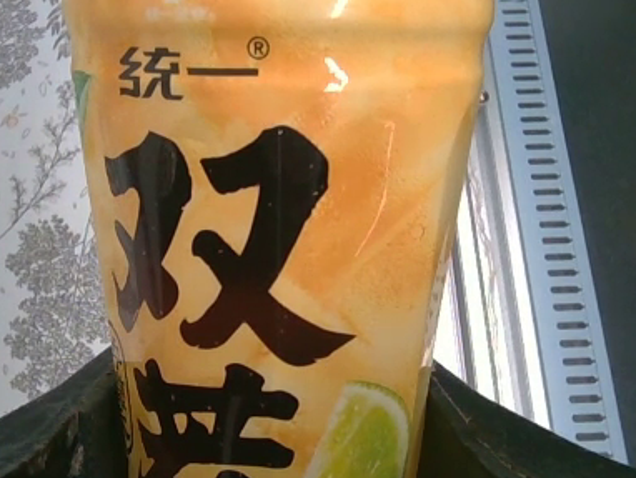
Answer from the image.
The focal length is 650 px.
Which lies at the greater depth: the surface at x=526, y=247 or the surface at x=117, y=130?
the surface at x=526, y=247
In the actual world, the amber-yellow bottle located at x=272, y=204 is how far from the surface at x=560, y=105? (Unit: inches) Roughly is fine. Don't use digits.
seventeen inches
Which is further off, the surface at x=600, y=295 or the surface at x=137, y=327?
the surface at x=600, y=295
